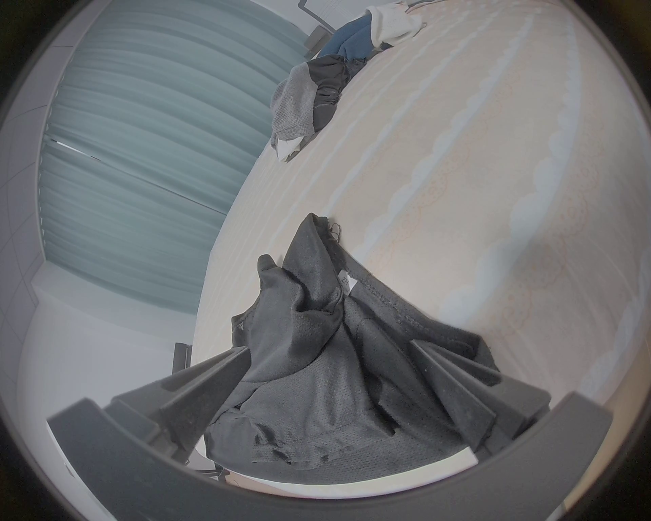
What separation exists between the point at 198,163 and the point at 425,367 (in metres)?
1.833

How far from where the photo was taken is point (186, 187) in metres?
1.280

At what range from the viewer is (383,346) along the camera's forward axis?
88 mm

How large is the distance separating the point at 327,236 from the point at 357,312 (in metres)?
0.080

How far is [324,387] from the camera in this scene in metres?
0.088

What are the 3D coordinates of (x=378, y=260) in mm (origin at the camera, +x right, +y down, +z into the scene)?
(37, 0, 119)

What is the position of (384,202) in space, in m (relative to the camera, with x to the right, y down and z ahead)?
(0.047, -0.046, 0.131)

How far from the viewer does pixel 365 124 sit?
0.190m

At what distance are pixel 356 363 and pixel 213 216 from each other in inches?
75.12

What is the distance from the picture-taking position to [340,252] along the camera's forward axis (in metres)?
0.146

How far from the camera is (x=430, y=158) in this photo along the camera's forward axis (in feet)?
0.355

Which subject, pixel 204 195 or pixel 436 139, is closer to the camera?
pixel 436 139

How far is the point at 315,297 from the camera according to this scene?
0.427 feet

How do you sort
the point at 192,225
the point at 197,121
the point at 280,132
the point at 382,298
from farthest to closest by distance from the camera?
the point at 192,225 → the point at 197,121 → the point at 280,132 → the point at 382,298

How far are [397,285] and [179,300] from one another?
2903 mm

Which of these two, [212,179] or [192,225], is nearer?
[212,179]

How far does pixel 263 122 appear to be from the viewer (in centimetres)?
118.7

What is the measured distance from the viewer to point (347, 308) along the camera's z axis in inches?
4.60

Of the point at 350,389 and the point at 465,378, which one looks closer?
the point at 465,378

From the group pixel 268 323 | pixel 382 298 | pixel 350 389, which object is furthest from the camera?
pixel 268 323

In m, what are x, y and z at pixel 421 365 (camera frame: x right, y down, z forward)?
(0.046, 0.050, 0.070)

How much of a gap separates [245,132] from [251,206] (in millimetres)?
1173

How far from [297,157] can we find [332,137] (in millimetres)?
114
